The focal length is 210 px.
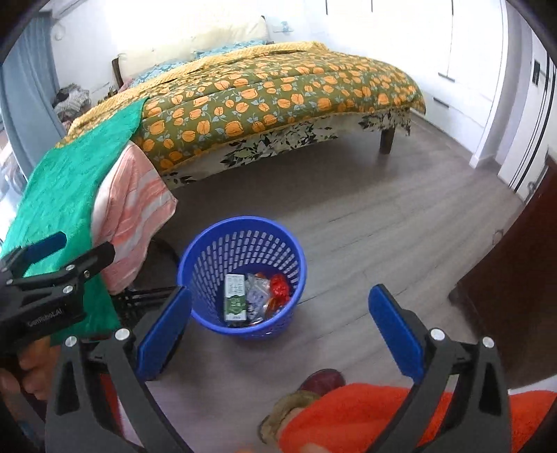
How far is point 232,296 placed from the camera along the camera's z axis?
506 millimetres

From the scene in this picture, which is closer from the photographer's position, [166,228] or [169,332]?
[169,332]

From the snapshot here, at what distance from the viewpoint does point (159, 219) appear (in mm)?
535

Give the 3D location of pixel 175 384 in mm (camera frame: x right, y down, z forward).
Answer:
(-306, 462, 466)

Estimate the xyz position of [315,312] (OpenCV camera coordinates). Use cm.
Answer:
(10.9, 23.2, 57.8)

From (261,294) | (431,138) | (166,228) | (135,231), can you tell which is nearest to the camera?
(135,231)

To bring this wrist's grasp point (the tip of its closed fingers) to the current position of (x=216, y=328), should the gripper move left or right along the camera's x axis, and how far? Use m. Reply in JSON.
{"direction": "left", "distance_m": 0.102}

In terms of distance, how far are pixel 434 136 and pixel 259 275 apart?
1.598 m

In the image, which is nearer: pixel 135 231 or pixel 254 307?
pixel 135 231

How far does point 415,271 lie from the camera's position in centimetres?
60.8

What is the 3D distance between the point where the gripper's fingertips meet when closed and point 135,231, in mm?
369

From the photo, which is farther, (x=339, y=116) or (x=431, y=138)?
(x=431, y=138)

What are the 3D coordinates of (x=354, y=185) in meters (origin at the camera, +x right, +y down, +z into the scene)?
(0.332, -0.195, 0.877)

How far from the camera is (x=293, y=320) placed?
1.876 ft

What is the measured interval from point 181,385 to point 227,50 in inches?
96.65

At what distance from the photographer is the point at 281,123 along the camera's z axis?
591mm

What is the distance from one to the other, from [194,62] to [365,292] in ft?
4.981

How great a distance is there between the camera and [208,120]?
53.7 centimetres

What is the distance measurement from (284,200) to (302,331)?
50.6cm

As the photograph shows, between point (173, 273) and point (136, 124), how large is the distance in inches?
19.86

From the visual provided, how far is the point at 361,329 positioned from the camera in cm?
52.9

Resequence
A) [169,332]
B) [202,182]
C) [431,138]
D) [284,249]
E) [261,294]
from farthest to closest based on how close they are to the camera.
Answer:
[431,138] → [202,182] → [261,294] → [284,249] → [169,332]

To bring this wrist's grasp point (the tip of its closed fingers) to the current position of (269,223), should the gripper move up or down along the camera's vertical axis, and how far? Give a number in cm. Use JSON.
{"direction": "up", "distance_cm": 5.2}

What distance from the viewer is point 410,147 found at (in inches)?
41.85

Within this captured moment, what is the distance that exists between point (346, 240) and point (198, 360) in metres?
0.615

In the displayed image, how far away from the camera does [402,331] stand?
0.073 metres

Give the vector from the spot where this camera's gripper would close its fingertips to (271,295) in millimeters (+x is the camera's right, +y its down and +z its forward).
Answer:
(-17, 127, 398)
